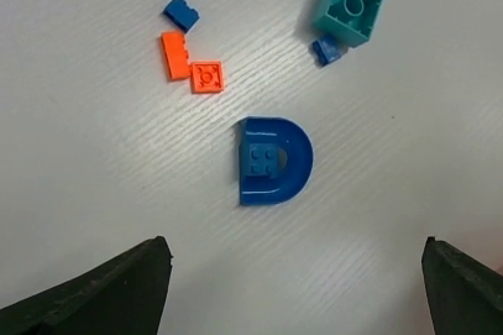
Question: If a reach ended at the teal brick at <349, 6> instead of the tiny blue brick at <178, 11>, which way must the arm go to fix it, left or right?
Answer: left

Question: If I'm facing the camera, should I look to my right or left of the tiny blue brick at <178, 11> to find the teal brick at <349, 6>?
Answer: left

